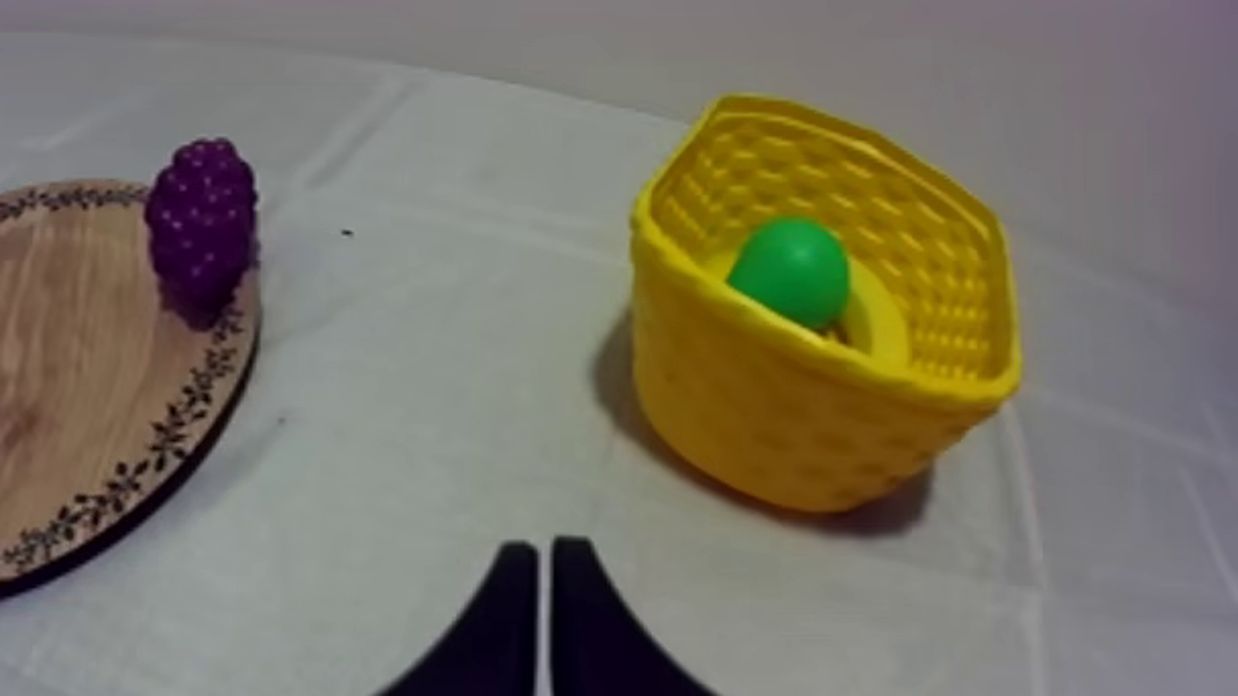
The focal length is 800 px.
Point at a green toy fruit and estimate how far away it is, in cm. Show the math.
Position in the image: (789, 271)
Edges: (746, 242), (848, 293)
Apparent size = √((848 − 746)² + (293 − 242)²) = 114 px
Actual size ≈ 6.2 cm
Distance = focal length × actual size ÷ apparent size = 800 × 6.2 ÷ 114 = 43.5 cm
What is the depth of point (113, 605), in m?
0.26
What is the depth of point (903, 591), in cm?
32.7
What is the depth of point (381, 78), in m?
0.59
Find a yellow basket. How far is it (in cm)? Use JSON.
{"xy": [813, 420], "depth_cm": 29.6}
